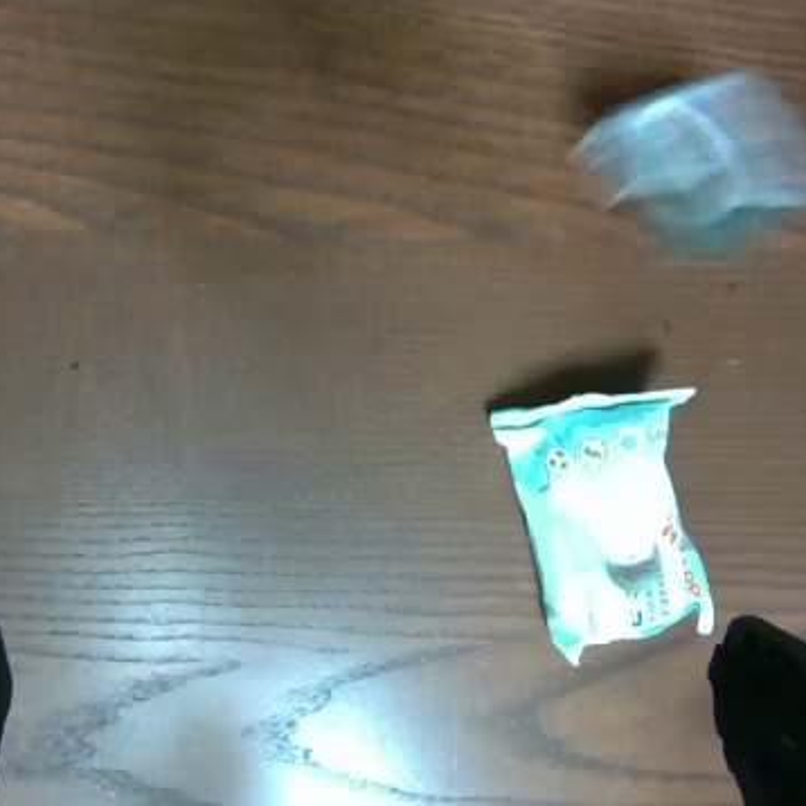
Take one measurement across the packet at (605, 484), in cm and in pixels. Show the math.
True size ~ 11.0 cm
Edge pixels: (589, 395), (635, 639)
Apparent size = sqrt((635 - 589)**2 + (639 - 395)**2) = 248 px
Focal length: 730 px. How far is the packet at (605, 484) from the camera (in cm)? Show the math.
Distance from the camera = focal length * true size / apparent size = 730 * 11.0 / 248 = 32.4 cm
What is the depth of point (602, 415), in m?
0.317
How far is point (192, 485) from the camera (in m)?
0.309
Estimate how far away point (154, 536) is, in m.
0.307
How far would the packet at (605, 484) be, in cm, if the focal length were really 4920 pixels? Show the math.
Distance from the camera = focal length * true size / apparent size = 4920 * 11.0 / 248 = 218.2 cm
